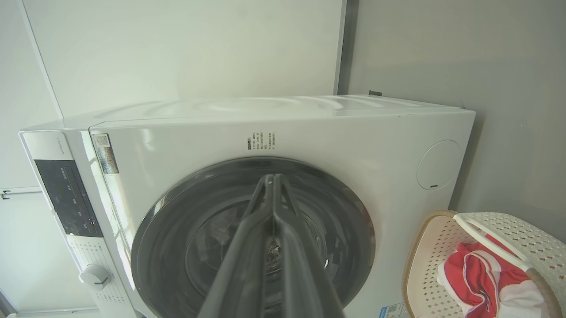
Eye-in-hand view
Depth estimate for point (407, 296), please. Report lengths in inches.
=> Approx. 19.5 in
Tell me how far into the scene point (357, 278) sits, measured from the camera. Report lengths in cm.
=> Approx. 49.5 cm
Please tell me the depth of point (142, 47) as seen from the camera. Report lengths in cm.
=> Approx. 76.3 cm
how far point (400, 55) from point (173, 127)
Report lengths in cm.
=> Approx. 69.1 cm
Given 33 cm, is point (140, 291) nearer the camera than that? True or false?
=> False
